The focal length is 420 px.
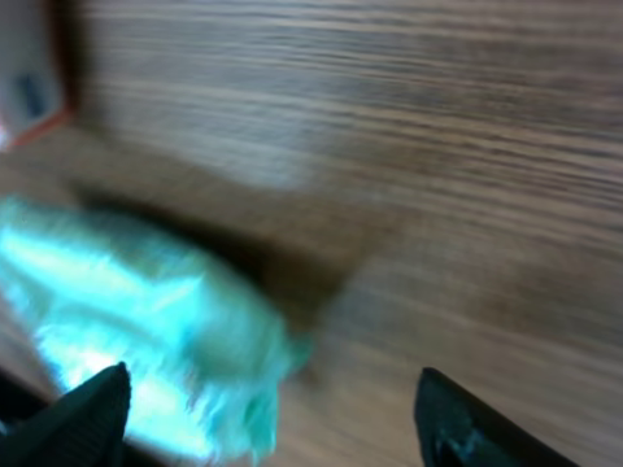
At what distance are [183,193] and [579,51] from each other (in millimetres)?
93

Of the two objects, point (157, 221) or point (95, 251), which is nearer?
point (95, 251)

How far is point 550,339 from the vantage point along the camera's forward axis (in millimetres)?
96

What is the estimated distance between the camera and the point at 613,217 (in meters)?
0.08

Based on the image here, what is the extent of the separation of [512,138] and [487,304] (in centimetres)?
3.9

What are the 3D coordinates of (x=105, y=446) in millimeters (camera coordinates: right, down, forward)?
(-41, 43, 80)

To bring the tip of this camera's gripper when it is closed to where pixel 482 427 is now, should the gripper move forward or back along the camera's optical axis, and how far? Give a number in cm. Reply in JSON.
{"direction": "back", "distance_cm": 2.5}

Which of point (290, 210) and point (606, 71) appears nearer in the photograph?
point (606, 71)

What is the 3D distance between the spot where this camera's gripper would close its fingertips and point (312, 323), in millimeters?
33

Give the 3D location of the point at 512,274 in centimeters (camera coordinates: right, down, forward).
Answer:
(4.1, 0.8, 9.1)

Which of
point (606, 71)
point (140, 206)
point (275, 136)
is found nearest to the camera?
point (606, 71)

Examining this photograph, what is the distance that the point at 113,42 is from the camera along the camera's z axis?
0.323ft

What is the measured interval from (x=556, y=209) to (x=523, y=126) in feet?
0.06

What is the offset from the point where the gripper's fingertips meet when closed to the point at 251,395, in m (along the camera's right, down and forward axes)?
(-0.007, 0.008, 0.015)

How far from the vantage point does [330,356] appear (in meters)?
0.13

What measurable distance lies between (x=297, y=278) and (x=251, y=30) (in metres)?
0.06

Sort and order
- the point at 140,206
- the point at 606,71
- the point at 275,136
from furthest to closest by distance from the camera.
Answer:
the point at 140,206 > the point at 275,136 > the point at 606,71

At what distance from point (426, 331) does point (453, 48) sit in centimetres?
6.7

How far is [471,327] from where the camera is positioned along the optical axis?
10.3cm

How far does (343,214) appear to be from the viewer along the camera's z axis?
0.327 ft

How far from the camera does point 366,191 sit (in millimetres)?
94

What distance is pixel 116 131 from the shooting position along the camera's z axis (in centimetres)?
11.5

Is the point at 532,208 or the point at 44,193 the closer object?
the point at 532,208

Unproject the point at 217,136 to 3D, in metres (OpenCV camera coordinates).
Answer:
(-0.023, -0.024, 0.102)

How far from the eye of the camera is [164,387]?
0.347 feet

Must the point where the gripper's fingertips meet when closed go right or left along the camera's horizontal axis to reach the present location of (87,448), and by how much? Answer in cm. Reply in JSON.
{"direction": "left", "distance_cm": 3.2}

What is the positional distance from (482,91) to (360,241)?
0.138 feet
